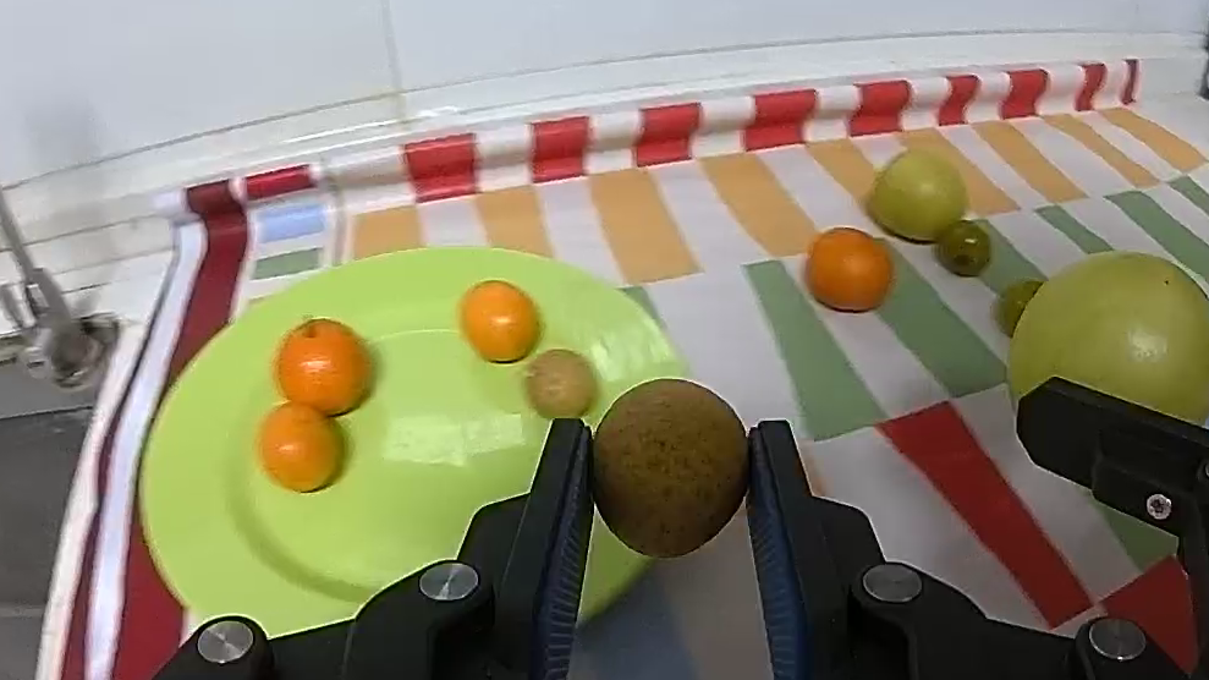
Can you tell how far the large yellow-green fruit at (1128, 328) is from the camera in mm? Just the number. 128
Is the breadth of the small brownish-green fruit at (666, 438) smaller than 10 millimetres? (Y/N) N
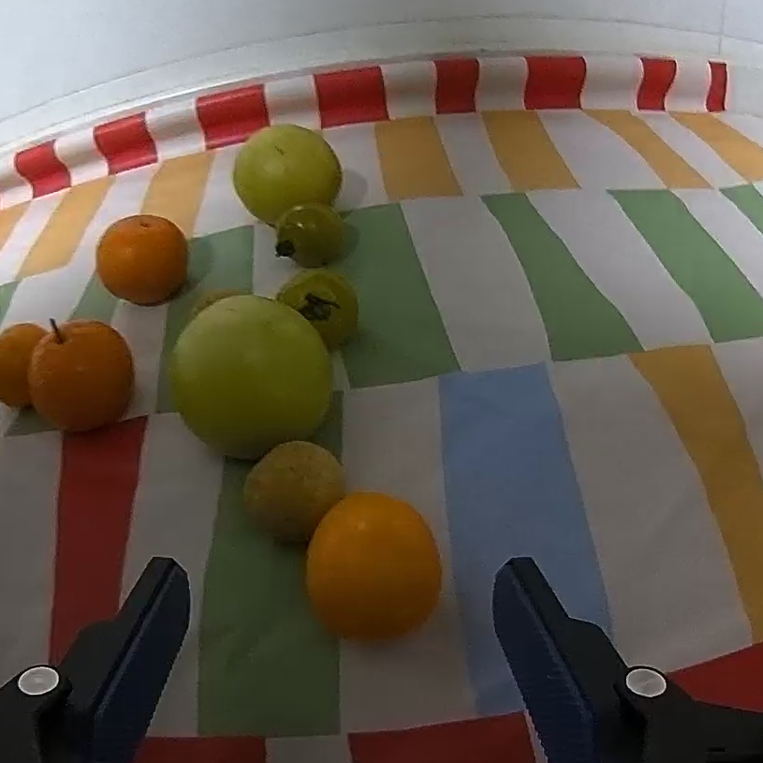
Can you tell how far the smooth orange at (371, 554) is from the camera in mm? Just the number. 128
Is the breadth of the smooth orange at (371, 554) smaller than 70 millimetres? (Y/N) Y
